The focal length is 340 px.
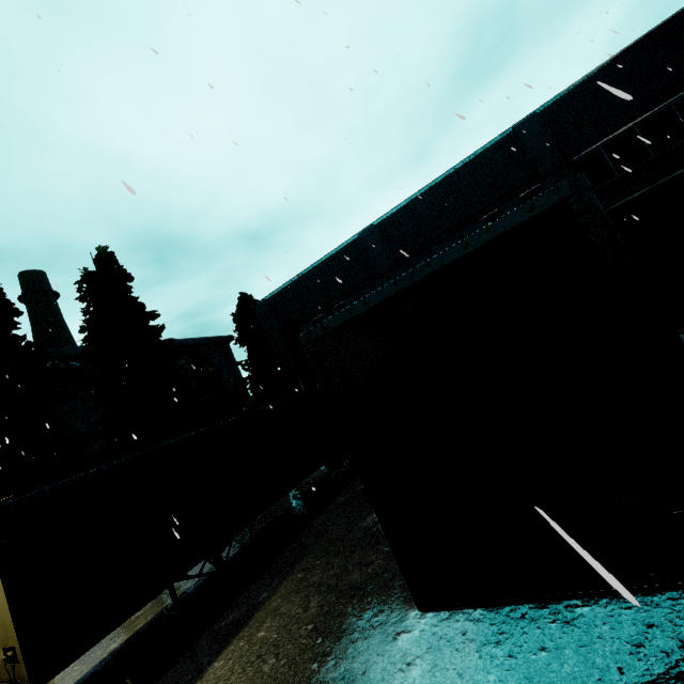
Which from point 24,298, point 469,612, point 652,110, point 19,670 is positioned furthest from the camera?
point 24,298

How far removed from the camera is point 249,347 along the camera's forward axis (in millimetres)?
23406

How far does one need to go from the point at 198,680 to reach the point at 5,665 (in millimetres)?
2633

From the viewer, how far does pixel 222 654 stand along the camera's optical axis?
5.41m

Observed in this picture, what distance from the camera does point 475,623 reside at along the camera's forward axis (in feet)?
12.7

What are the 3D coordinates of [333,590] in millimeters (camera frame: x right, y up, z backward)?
(-136, -4206, -5789)

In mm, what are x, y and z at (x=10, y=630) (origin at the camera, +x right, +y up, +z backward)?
(-4601, -3994, -4742)

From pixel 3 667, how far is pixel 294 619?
13.7 feet

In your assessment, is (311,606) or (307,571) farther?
(307,571)

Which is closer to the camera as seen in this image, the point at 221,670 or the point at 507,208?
the point at 507,208

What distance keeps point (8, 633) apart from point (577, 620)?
7.26m

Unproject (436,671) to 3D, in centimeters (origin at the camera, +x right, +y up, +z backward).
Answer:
(97, -336, -349)

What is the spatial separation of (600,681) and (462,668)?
120 cm

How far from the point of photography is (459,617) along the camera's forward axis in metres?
4.05

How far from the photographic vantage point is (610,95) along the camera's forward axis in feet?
42.9

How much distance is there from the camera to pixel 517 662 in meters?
3.22

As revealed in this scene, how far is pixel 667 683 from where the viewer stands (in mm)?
2562

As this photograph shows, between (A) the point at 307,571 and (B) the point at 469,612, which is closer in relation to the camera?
(B) the point at 469,612

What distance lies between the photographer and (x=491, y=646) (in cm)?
350

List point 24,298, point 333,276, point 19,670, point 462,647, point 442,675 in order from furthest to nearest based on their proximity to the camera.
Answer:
point 24,298
point 333,276
point 19,670
point 462,647
point 442,675

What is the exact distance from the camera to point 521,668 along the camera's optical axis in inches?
124

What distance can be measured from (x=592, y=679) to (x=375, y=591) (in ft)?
10.1

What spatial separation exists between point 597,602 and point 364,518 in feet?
17.8
